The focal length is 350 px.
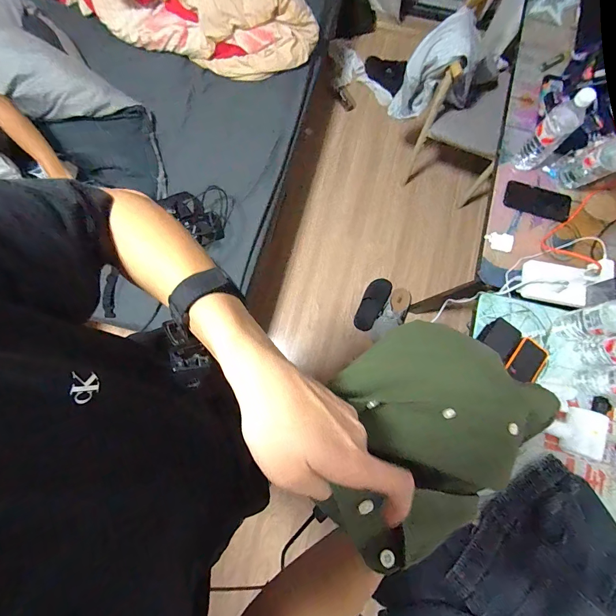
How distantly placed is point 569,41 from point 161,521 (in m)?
1.427

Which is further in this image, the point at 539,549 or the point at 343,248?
the point at 343,248

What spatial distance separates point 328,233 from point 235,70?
2.444 ft

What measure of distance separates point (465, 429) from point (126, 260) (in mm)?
359

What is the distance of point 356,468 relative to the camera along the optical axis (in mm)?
232

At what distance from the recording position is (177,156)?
1306mm

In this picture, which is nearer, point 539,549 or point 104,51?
point 539,549

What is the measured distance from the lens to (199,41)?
4.031 feet

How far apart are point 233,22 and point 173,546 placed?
4.940 ft

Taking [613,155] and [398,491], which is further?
[613,155]

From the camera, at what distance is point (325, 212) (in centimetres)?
169.4

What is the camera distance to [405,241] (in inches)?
60.70

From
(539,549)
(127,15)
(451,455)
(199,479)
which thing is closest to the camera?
(451,455)

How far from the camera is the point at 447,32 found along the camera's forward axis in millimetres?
1051

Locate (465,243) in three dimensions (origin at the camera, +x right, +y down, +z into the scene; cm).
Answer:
(74.4, -30.3, 163.1)

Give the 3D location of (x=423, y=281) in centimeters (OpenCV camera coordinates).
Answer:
(51.3, -11.7, 154.1)

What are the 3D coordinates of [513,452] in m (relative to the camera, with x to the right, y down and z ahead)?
(0.215, 0.152, 0.363)

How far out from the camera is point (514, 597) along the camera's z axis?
2.129 ft

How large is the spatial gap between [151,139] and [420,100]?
96.5cm

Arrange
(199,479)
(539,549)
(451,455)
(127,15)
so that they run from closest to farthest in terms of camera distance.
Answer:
(451,455), (199,479), (539,549), (127,15)

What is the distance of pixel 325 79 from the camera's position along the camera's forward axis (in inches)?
68.95

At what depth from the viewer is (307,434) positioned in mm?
235

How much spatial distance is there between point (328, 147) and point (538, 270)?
1.224m
